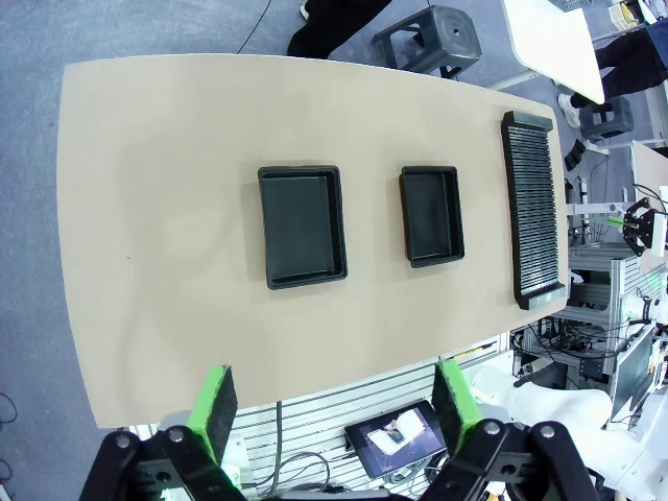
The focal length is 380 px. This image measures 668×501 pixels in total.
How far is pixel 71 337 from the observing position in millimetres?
1171

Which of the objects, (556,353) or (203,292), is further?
(556,353)

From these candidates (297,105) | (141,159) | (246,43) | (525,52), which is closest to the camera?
(141,159)

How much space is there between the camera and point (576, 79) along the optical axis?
3.249 feet

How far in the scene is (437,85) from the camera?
28.82 inches

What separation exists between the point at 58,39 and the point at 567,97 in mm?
3204

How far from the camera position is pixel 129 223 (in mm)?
508

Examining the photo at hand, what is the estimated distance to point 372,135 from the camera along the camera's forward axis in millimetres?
670

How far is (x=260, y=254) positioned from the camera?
0.60 m

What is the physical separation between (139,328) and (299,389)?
0.29 metres

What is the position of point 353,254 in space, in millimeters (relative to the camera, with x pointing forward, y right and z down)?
(667, 33, -2)

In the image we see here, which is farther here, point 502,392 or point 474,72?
point 474,72

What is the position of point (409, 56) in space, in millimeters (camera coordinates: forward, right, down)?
(1710, 383, -1012)

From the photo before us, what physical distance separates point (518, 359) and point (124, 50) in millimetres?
2680

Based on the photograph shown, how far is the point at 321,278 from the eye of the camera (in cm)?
61.3

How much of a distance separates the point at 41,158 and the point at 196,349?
1152 millimetres

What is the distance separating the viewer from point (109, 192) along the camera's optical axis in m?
0.49

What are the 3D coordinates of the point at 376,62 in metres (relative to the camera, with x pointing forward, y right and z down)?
(1.662, 0.204, -0.943)

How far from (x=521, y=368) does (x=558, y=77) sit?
73.54 inches

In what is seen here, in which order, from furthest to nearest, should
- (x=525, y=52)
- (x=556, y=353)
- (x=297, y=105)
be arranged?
(x=556, y=353)
(x=525, y=52)
(x=297, y=105)

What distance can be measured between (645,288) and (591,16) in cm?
311.0

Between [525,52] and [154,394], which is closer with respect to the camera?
[154,394]

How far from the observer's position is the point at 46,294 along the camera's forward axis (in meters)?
1.12
